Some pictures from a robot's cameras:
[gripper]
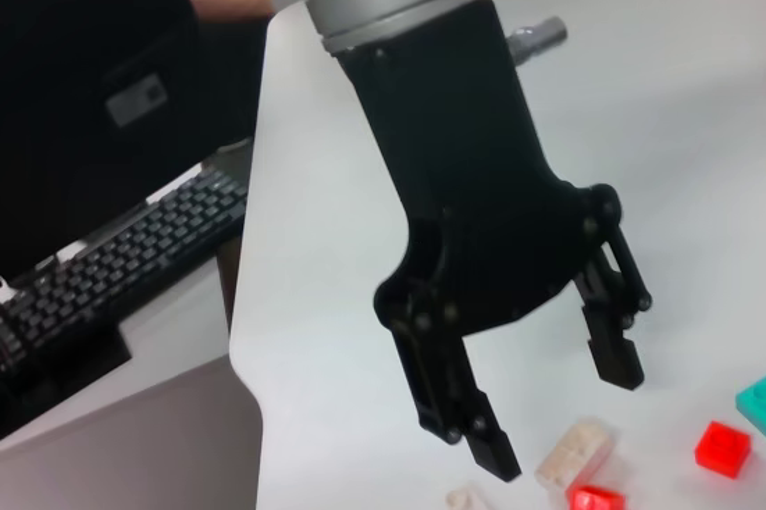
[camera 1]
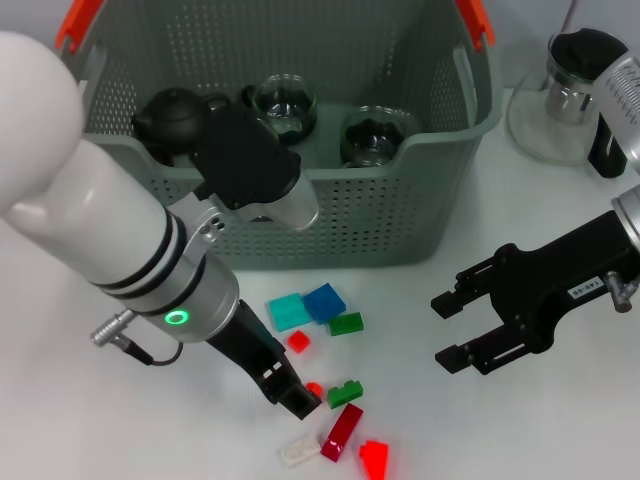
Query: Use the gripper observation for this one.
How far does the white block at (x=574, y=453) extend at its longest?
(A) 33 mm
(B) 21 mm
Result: (A)
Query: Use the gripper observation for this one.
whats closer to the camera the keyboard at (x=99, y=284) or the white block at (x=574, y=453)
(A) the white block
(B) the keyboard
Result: (A)
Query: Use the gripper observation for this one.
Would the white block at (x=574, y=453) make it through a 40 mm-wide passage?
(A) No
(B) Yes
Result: (B)
